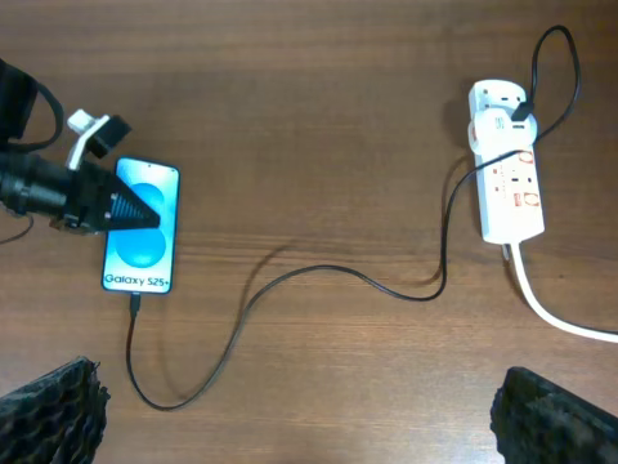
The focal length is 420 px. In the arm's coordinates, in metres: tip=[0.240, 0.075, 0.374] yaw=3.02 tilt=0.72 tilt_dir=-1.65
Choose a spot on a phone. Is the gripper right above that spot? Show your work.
Phone: pixel (139, 259)
Going straight down, the gripper lands at: (314, 363)
Error right in the picture ≈ -0.204 m
Error up in the picture ≈ 0.113 m
Picture right, in the arm's axes = (cos(yaw), sin(yaw)) = (cos(3.02), sin(3.02)) = (-0.993, 0.121)
Picture up, in the arm's axes = (-sin(yaw), cos(yaw)) = (-0.121, -0.993)
Move = error right × picture right + error up × picture up = -0.204 × (-0.993, 0.121) + 0.113 × (-0.121, -0.993) = (0.189, -0.137) m
Goal = tip + move = (0.240, 0.075) + (0.189, -0.137) = (0.429, -0.062) m
Distance to move = √(0.189² + (-0.137)²) = 0.233 m
Lined up (within 0.02 m)? 0.233 ≥ 0.02, so no
